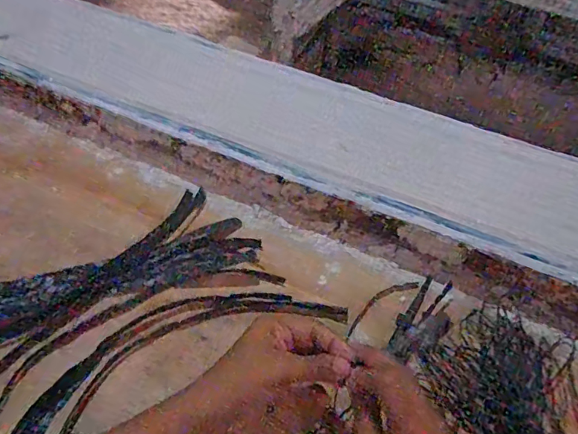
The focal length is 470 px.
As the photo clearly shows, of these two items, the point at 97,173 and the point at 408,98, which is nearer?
the point at 97,173

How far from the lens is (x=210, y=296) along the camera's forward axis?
18.68 inches

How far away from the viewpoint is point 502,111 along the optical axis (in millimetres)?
1206

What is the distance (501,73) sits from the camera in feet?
3.949

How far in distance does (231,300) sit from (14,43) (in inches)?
18.86

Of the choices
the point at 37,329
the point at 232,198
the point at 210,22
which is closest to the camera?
the point at 37,329

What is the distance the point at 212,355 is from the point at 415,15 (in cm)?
111.6

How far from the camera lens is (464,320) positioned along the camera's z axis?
47.9cm

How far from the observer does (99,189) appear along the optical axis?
22.60 inches

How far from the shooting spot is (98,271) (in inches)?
18.47

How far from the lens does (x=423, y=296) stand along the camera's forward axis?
493 mm

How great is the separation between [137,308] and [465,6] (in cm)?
110.7

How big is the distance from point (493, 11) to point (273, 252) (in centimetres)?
97.0

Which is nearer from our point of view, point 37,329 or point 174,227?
point 37,329

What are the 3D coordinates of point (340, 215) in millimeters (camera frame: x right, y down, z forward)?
(58, -2, 538)

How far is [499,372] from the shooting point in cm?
44.7

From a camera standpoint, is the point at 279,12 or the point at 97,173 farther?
the point at 279,12

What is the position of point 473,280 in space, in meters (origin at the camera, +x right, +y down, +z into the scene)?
(0.193, 0.066, 0.499)

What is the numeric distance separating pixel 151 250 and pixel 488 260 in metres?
0.353

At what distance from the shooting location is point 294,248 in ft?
1.713

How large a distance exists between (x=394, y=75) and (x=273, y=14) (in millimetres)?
409

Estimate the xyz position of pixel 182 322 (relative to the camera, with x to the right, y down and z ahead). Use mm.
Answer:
(-103, 102, 454)

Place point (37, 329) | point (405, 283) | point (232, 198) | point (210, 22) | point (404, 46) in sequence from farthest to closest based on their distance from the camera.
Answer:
point (210, 22) → point (404, 46) → point (232, 198) → point (405, 283) → point (37, 329)
